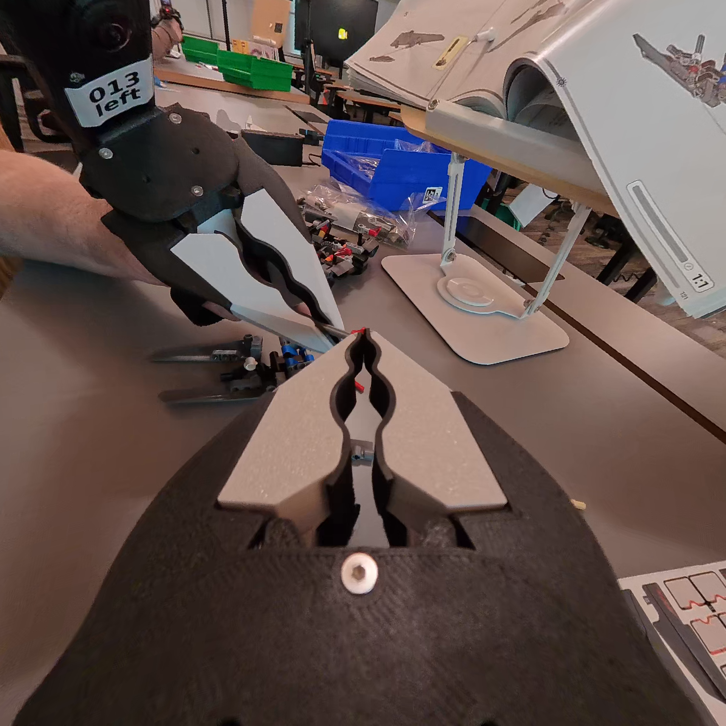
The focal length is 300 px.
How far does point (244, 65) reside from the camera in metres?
1.45

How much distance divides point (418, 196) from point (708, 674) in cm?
57.7

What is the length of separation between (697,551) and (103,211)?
0.48 meters

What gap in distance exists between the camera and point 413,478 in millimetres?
69

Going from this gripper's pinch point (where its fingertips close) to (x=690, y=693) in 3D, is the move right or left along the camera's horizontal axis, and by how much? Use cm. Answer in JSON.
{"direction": "right", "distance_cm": 15.9}

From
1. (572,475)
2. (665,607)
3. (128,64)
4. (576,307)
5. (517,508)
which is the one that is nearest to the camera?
(517,508)

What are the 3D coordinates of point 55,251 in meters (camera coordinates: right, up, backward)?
(-0.264, 0.096, -0.261)

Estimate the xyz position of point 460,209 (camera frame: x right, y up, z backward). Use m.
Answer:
(0.215, 0.338, -0.670)

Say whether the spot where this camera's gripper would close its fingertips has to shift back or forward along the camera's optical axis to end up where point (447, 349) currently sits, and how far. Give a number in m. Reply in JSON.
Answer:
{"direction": "forward", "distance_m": 0.167}

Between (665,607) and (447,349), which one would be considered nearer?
(665,607)

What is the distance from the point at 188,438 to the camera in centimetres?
20.6

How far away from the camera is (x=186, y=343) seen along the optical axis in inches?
10.48

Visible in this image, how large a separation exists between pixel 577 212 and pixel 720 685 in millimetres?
307

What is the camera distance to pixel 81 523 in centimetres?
16.3

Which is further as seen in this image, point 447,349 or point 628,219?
point 447,349

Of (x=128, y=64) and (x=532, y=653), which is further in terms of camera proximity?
(x=128, y=64)

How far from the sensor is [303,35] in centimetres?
452.0

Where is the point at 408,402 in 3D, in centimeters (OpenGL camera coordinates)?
(1.4, -1.2, -9.1)

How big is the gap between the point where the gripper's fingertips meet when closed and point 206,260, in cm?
9.1

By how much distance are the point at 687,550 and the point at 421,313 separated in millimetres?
282

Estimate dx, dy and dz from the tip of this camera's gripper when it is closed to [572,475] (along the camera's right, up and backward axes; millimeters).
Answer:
(161, -102, -83)

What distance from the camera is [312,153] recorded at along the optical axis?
0.82m

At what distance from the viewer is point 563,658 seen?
41 millimetres

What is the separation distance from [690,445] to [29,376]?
545mm

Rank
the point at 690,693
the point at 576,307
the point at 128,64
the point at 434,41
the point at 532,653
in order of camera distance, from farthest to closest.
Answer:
the point at 576,307 > the point at 434,41 > the point at 690,693 > the point at 128,64 > the point at 532,653

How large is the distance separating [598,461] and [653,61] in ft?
0.91

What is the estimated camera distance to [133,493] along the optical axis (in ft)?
0.58
